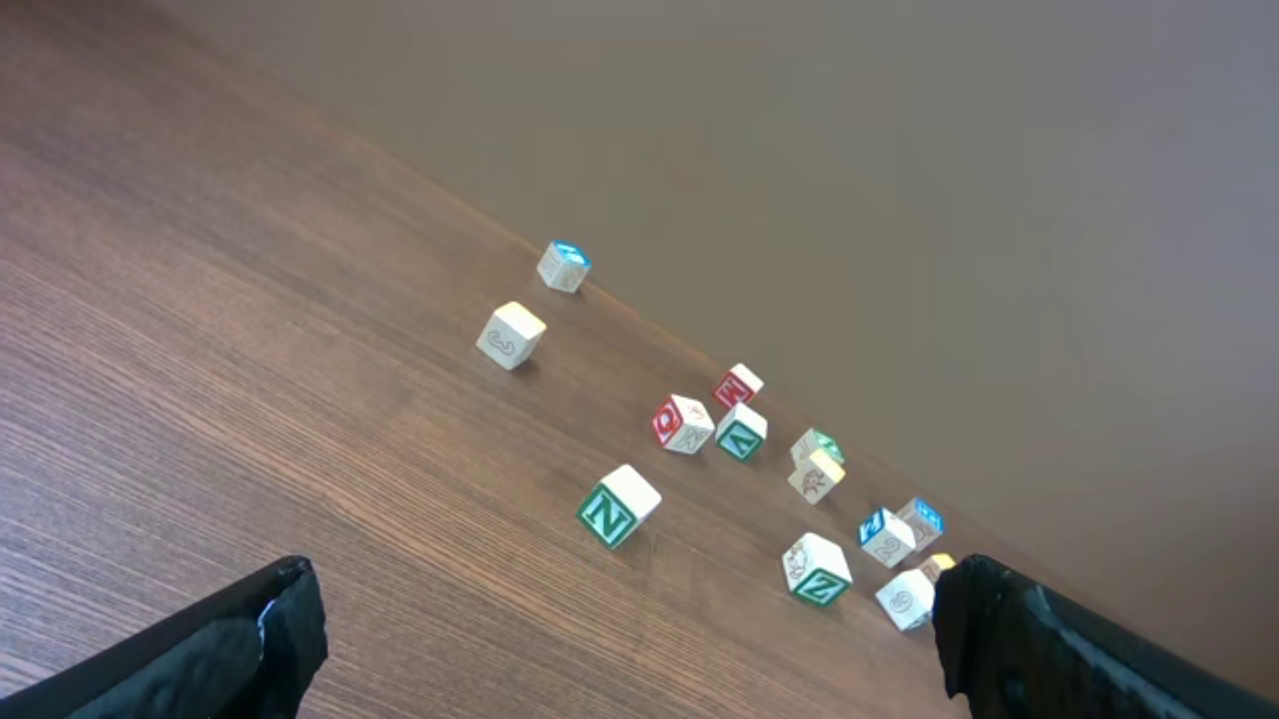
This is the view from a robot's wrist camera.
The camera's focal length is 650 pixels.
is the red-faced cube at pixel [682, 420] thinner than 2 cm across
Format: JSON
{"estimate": false}
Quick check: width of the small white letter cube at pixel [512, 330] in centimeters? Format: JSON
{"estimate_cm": 3.4}
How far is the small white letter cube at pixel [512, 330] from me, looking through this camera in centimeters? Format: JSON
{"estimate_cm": 42.1}
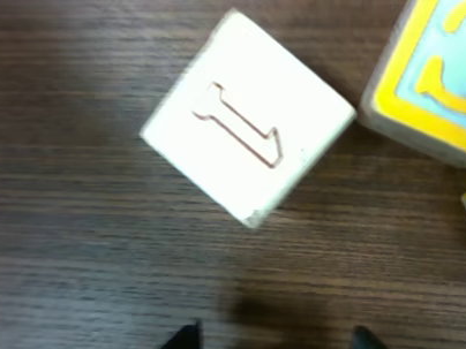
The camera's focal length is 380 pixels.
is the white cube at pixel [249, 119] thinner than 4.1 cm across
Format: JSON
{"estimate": true}
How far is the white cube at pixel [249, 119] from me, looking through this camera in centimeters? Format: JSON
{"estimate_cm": 6.9}
